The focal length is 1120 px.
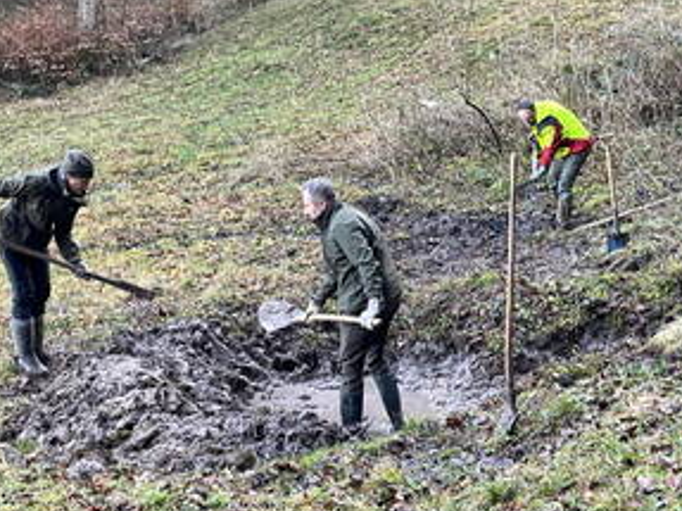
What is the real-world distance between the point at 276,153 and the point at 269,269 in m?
5.61

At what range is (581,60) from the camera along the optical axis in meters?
15.9

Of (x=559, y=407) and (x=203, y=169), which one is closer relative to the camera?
(x=559, y=407)

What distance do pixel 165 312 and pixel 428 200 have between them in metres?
4.72

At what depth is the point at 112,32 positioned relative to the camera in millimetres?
25812

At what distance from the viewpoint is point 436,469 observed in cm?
716

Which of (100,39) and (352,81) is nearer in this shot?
(352,81)

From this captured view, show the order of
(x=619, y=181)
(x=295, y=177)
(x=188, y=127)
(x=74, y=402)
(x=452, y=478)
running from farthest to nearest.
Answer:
(x=188, y=127) > (x=295, y=177) > (x=619, y=181) > (x=74, y=402) > (x=452, y=478)

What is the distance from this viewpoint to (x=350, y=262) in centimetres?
807

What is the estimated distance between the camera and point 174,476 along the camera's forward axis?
7566mm

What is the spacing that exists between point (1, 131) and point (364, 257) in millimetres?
15035

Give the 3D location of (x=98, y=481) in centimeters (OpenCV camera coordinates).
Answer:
(-157, 147, 758)

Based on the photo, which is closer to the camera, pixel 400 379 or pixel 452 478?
pixel 452 478

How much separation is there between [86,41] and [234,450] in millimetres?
19130

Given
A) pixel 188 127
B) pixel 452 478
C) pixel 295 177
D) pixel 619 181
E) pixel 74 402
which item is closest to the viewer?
pixel 452 478

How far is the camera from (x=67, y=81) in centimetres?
2485

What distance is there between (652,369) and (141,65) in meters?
19.4

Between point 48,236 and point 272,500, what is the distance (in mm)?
3781

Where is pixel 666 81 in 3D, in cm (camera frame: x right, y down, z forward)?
(447, -238, 1496)

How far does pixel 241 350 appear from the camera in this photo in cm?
1019

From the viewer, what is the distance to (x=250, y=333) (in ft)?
34.4

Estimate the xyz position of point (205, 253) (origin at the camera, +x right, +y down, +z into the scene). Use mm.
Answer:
(-1558, -36, 13238)

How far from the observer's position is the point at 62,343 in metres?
10.4
